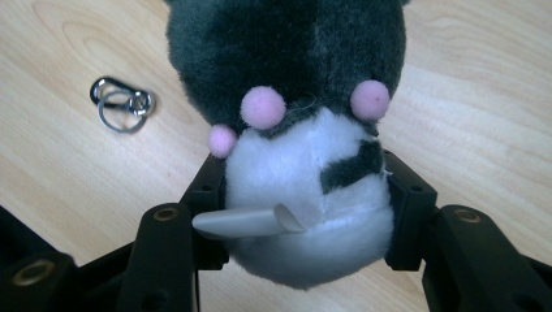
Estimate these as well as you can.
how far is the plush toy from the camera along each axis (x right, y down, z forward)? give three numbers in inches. 0.1, -0.9, 2.8
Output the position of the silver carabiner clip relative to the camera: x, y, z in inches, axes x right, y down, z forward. -4.8, -2.0, 8.1
